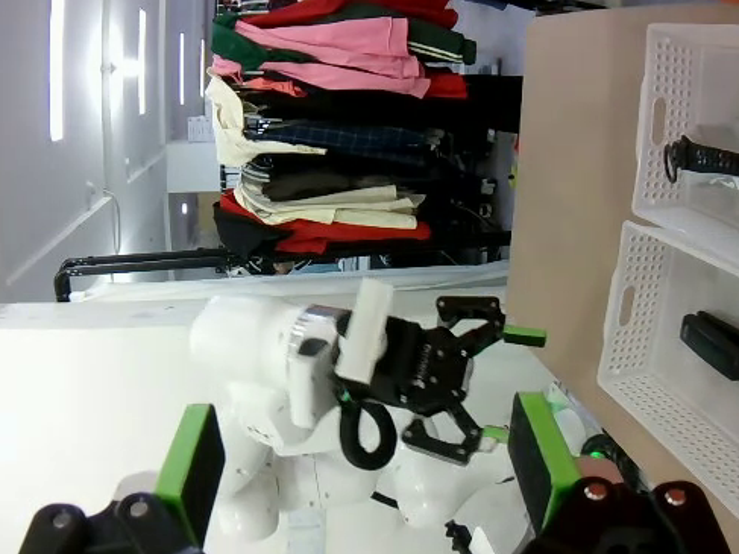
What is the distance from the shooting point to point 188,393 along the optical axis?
1969 millimetres

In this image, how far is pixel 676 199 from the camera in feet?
1.828

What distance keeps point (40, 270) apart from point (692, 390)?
10.000 ft

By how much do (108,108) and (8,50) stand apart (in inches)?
74.23

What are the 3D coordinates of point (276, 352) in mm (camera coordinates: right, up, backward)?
(-83, -69, -491)

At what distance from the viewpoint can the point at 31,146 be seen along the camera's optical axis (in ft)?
8.288

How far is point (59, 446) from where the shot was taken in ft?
6.473

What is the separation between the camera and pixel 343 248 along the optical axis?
2307mm

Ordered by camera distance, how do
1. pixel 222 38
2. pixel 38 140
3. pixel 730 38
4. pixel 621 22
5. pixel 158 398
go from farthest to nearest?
pixel 38 140 > pixel 158 398 > pixel 222 38 > pixel 621 22 > pixel 730 38

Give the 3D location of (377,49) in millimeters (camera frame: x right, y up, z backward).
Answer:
(27, 744, -1705)

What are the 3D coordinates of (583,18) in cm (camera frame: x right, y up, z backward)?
(32.4, 38.3, -72.3)

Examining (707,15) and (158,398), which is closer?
(707,15)

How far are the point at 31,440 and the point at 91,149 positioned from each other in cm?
242.4

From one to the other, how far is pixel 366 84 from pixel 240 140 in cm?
49.0

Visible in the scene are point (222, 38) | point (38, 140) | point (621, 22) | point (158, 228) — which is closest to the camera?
point (621, 22)

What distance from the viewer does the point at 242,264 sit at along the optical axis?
220.2cm

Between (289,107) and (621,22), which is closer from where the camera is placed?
(621,22)

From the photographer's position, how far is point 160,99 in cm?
606.0

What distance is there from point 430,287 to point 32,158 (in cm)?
219.5

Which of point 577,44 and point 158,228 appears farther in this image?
point 158,228

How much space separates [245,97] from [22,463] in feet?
5.936

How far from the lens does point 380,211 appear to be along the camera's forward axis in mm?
2143

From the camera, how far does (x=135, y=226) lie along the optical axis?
4.837 metres
